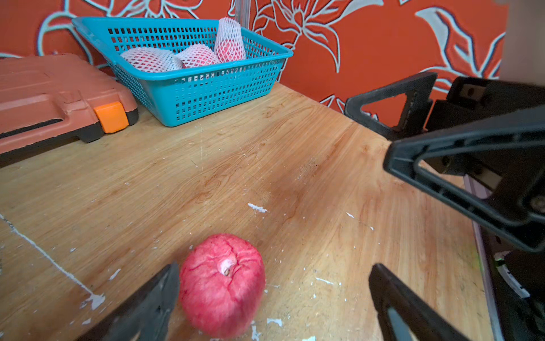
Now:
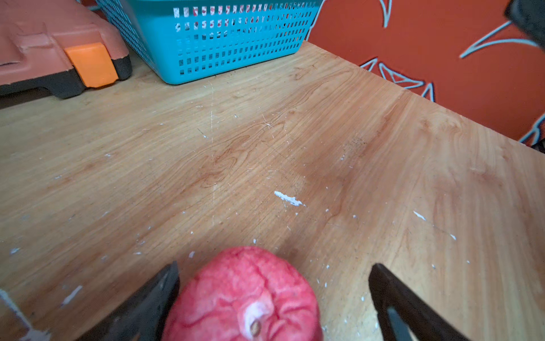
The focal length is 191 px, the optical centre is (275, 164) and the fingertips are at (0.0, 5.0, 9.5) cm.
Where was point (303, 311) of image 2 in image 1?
[252, 261]
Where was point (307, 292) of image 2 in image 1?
[255, 253]
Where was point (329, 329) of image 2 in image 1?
[280, 287]
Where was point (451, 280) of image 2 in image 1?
[365, 255]
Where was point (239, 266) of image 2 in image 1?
[217, 241]
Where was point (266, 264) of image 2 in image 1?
[232, 240]
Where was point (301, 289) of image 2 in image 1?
[251, 252]
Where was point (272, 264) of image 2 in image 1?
[235, 240]
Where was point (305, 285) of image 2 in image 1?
[254, 250]
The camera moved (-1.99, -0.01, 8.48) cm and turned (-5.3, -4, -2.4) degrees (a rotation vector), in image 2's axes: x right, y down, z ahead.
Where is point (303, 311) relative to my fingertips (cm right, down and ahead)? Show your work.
Match in image 1: (252, 261)
Lens distortion: small
Corrected for the turn = (252, 261) rotated by (5.3, 4, 2.4) degrees = (263, 238)
Shift in y = 238 - 311 = -73 px
Pixels from centre = 238 - 164 = 74 px
Depth = (focal length * move down - pixels from centre * move ahead) / shift = (191 * (-0.01) - 74 * 8.48) / (-73) = (-1.91 - 627.52) / (-73) = -629.43 / (-73) = 8.6 cm
Right of the camera: about 1.3 cm
Down from the camera: about 6.2 cm
Offset = (right, down, depth) - fingertips = (1.3, 6.2, 8.6) - (0.0, 5.0, 9.5) = (1.3, 1.2, -0.9) cm
Would the fingertips close on that exact spot? yes
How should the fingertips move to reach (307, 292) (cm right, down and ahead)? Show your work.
Match in image 1: (255, 253)
Lens distortion: small
Corrected for the turn = (255, 253) rotated by (5.3, 4, 2.4) degrees = (266, 231)
Shift in y = 231 - 292 = -61 px
Pixels from centre = 231 - 164 = 67 px
Depth = (focal length * move down - pixels from centre * move ahead) / shift = (191 * (-0.01) - 67 * 8.48) / (-61) = (-1.91 - 568.16) / (-61) = -570.07 / (-61) = 9.3 cm
Right of the camera: about 1.6 cm
Down from the camera: about 5.9 cm
Offset = (right, down, depth) - fingertips = (1.6, 5.9, 9.3) - (0.0, 5.0, 9.5) = (1.6, 0.9, -0.2) cm
Would the fingertips close on that exact spot? yes
